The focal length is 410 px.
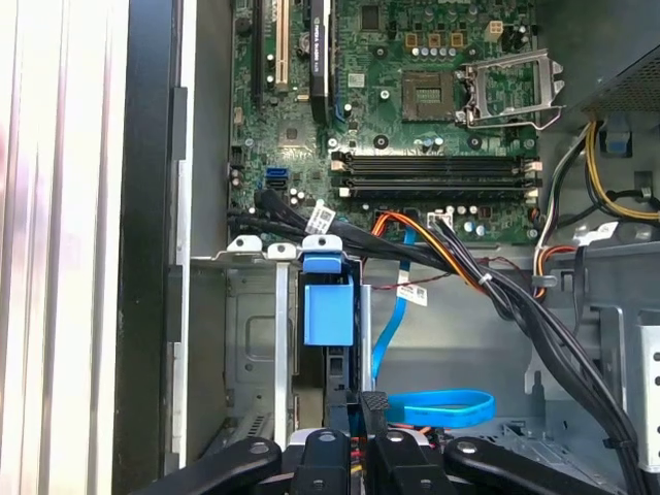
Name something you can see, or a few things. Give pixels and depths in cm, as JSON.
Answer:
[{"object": "drive cage", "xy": [253, 339], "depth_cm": 33.0}, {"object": "circuit board", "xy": [414, 102], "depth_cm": 32.8}]

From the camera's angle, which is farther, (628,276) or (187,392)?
(628,276)

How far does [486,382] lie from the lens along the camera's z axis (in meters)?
0.33

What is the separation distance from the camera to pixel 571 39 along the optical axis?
0.29 meters

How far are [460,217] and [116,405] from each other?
26.1 cm

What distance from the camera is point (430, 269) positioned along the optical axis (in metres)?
0.28

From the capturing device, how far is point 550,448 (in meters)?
0.29

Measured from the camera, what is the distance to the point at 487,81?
328mm

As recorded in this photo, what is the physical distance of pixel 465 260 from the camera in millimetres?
266

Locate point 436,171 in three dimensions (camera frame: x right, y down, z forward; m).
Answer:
(0.084, -0.063, 0.315)

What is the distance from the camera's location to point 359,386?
0.612ft

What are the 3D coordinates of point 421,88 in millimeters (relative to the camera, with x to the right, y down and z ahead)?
(75, -134, 328)

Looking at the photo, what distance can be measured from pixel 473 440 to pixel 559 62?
30.6 centimetres

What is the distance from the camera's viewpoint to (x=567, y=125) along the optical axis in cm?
32.1

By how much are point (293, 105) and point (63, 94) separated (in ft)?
0.67

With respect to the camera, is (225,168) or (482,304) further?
(482,304)

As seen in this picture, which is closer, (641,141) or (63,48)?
(641,141)

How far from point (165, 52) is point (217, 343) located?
19.9 cm
